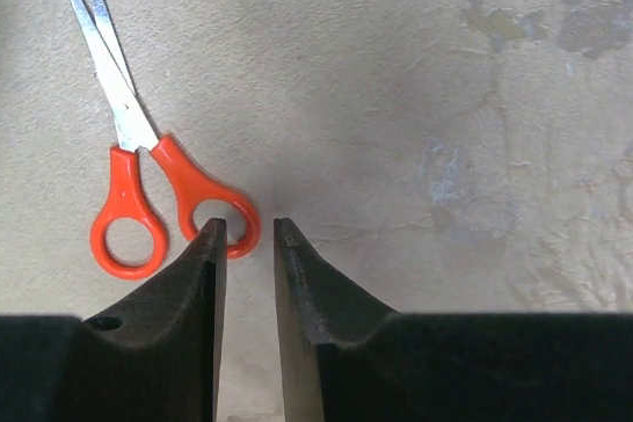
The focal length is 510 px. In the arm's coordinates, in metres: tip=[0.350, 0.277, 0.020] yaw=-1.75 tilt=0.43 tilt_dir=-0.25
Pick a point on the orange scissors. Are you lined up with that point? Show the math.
Orange scissors: at (196, 188)
Where the gripper would land: (249, 213)
Offset right in the picture ≈ -0.015 m
Offset up in the picture ≈ 0.009 m
Picture right, in the arm's axes = (cos(yaw), sin(yaw)) = (cos(-1.75), sin(-1.75)) = (-0.178, -0.984)
Picture up, in the arm's axes = (-sin(yaw), cos(yaw)) = (0.984, -0.178)
Move = offset right × picture right + offset up × picture up = -0.015 × (-0.178, -0.984) + 0.009 × (0.984, -0.178) = (0.012, 0.013) m
New position = tip + move = (0.350, 0.277) + (0.012, 0.013) = (0.362, 0.290) m
Length of the move = √(0.012² + 0.013²) = 0.018 m
Lined up (within 0.02 m)? 0.018 < 0.02, so yes
